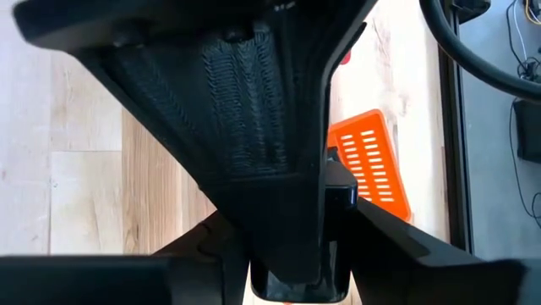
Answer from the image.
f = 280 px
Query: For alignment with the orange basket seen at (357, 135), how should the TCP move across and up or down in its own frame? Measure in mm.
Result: right 77 mm, then down 24 mm
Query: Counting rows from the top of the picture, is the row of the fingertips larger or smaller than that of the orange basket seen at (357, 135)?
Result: larger
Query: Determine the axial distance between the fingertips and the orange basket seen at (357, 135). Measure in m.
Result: 0.172 m
